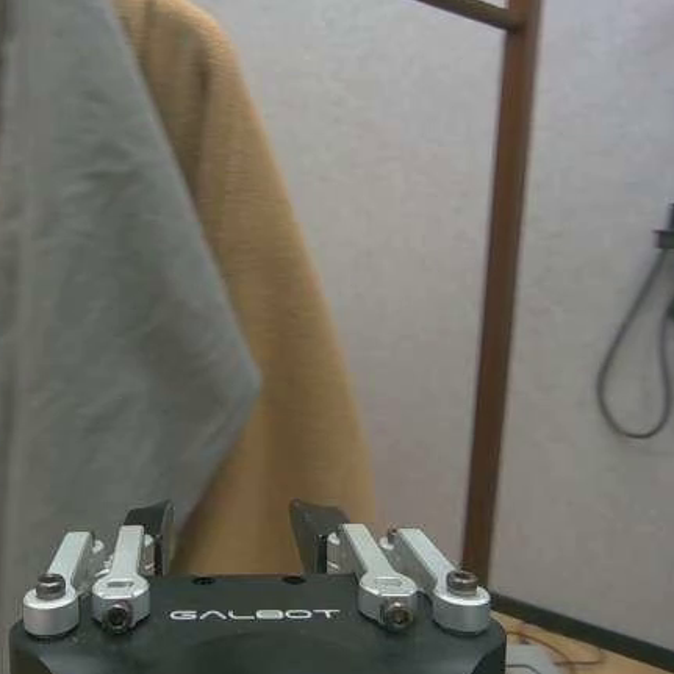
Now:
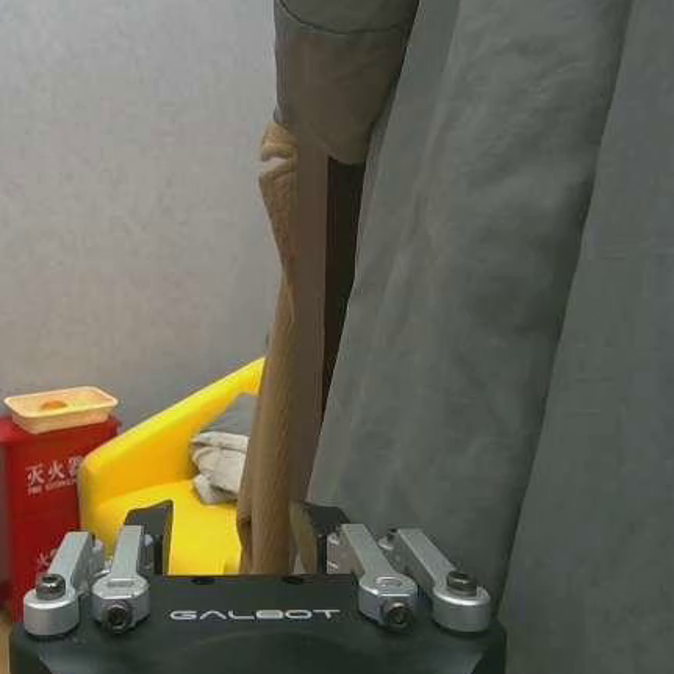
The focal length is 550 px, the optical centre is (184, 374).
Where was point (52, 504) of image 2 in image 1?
out of view
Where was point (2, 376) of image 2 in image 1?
out of view
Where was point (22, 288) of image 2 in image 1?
out of view
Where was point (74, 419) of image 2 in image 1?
out of view
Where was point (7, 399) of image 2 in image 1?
out of view
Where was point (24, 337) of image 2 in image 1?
out of view
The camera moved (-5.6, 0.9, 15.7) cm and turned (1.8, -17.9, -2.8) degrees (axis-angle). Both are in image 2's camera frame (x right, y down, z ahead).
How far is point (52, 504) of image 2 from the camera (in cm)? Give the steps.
Match in image 1: out of view, so can't triangulate
Estimated depth ~ 142.3 cm
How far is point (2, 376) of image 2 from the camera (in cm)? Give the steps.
Match in image 1: out of view, so can't triangulate
Estimated depth ~ 145.7 cm
